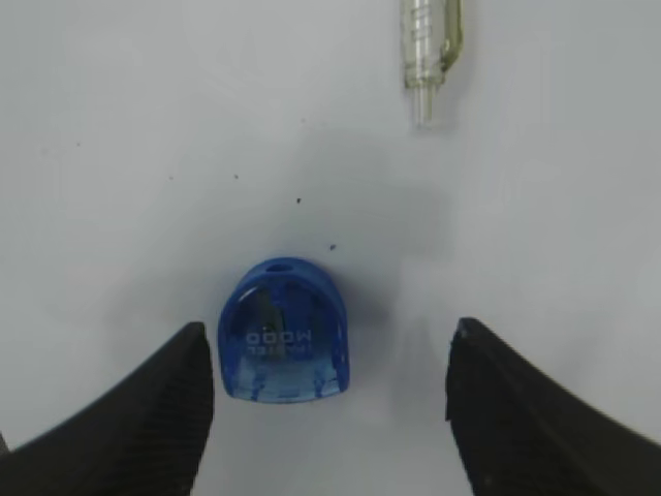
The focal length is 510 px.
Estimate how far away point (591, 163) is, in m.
0.15
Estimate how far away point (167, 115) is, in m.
0.15
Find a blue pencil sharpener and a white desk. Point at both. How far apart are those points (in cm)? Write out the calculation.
Blue pencil sharpener: at (286, 335), depth ≈ 13.8 cm
White desk: at (125, 155), depth ≈ 14.9 cm
Gap in the image plane ≈ 7.0 cm
Depth gap = 14.9 − 13.8 = 1.1 cm
Distance = √(gap in the image plane² + depth gap²) = √(7.0² + 1.1²) = 7.1 cm
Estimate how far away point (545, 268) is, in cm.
15.3
